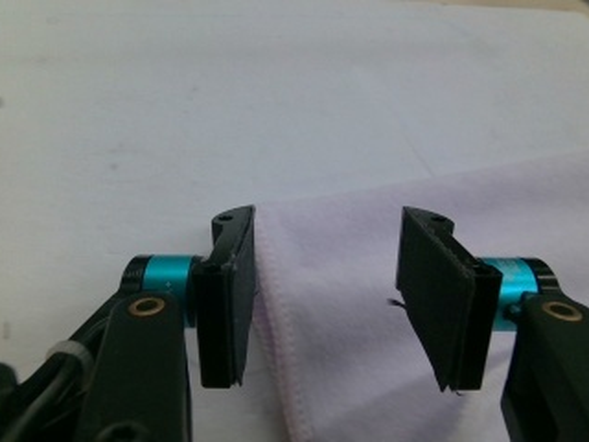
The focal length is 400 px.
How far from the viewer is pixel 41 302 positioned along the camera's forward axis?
12.5 centimetres

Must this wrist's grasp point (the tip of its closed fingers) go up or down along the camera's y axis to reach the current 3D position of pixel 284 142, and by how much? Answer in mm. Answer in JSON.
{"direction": "up", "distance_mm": 45}

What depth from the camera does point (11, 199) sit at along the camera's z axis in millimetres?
142

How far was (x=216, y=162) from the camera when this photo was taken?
0.576 ft

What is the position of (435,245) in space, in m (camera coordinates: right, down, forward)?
(0.031, 0.005, 0.088)

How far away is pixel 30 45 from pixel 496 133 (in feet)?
0.846

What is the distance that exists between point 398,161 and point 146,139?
12.3 cm

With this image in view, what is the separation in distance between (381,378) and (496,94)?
0.228 meters

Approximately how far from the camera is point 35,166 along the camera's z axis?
152mm

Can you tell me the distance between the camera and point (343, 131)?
0.686 ft

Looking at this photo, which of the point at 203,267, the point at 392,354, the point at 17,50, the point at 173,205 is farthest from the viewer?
the point at 17,50

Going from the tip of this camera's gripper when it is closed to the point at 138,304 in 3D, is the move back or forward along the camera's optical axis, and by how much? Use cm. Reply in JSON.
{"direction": "back", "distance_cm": 4.4}

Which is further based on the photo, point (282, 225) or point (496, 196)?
point (496, 196)

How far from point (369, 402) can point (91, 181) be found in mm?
128

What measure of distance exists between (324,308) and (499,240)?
107 millimetres

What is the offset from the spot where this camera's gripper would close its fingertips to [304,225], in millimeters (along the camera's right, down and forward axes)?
(-4, -6, 52)

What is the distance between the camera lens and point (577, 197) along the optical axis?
22.4 cm

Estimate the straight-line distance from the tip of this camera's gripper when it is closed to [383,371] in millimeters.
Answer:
46

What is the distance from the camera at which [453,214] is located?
7.59 inches

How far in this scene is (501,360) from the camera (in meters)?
0.150

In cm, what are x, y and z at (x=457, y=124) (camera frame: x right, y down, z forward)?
(9.7, -5.8, 24.0)

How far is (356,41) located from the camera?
266 mm

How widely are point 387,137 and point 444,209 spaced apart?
0.166 ft

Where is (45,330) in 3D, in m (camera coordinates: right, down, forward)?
(-0.076, 0.034, 0.121)

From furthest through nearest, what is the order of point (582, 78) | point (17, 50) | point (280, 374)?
1. point (582, 78)
2. point (17, 50)
3. point (280, 374)

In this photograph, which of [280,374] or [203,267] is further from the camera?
[280,374]
